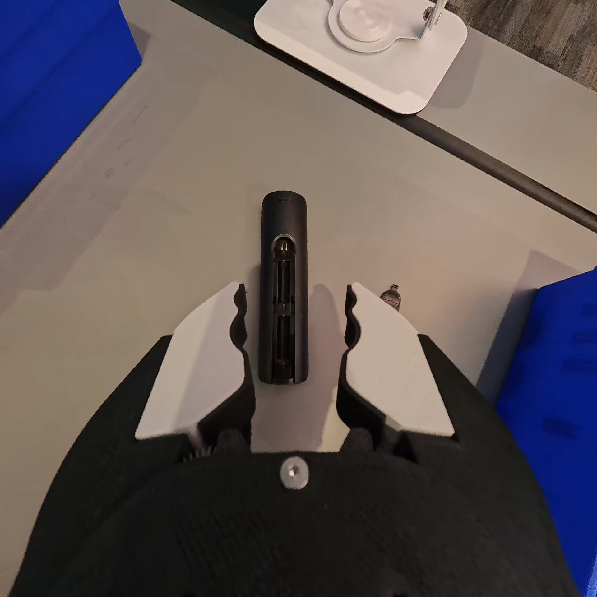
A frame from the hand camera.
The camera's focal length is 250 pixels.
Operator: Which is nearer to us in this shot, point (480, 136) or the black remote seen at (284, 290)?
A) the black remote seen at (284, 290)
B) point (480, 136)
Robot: A
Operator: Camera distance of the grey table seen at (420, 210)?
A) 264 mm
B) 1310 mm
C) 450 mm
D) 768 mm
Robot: A
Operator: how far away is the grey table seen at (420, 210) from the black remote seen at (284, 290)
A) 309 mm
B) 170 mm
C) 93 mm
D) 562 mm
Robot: B
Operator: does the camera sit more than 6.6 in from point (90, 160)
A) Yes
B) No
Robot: A
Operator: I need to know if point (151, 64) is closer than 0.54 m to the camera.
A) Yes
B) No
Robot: A
